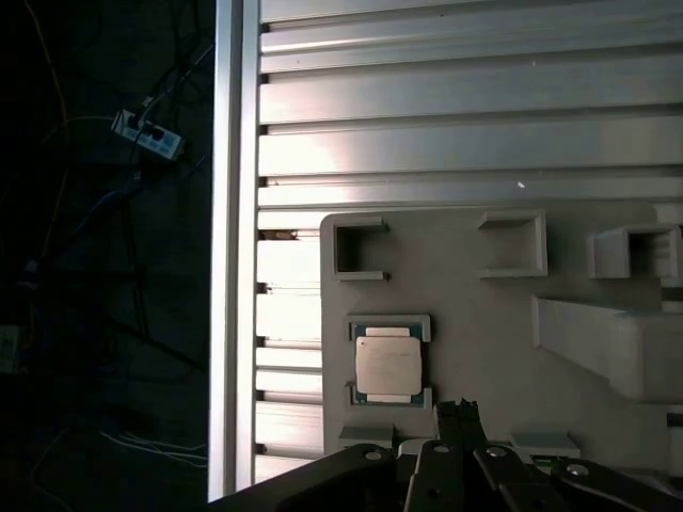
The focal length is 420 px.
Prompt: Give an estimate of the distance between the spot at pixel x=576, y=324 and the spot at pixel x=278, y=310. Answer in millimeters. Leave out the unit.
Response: 192

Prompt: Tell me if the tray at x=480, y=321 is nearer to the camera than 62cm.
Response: Yes.

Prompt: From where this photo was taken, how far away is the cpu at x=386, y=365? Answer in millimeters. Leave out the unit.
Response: 270

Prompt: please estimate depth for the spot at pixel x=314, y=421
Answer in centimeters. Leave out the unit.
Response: 29.8

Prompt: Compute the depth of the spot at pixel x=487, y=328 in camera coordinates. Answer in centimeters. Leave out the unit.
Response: 27.2

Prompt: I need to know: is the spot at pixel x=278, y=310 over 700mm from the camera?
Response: No.

